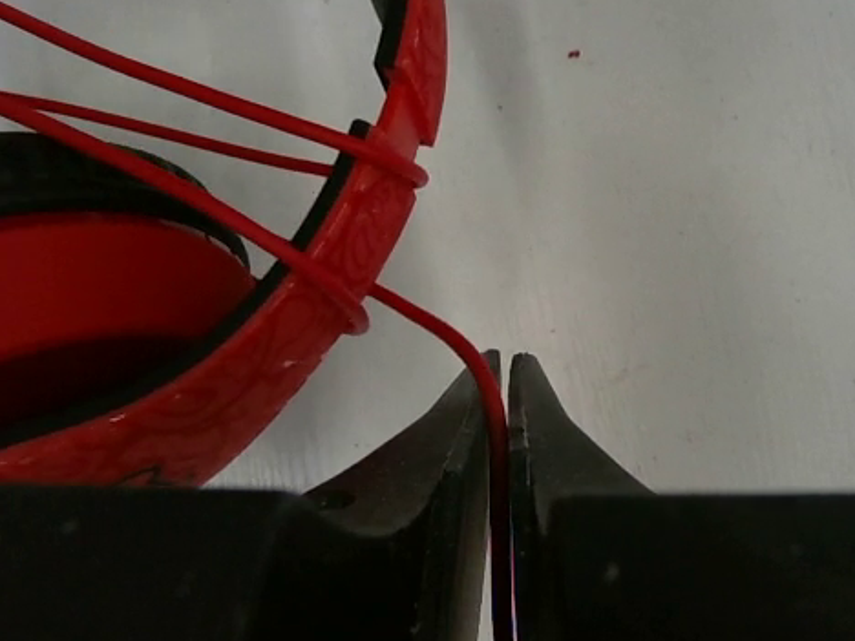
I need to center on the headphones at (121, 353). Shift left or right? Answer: left
